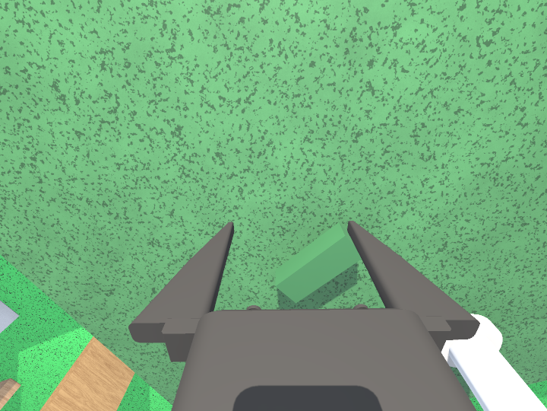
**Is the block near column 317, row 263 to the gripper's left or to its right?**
right

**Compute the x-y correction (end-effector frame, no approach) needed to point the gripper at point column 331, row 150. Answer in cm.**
right 4.8 cm, up 1.8 cm

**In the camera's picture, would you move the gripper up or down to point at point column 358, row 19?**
up

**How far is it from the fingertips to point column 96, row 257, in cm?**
28.4 cm

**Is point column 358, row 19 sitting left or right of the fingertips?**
right

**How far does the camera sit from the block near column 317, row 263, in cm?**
28.3 cm

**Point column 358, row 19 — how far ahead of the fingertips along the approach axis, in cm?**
12.0 cm

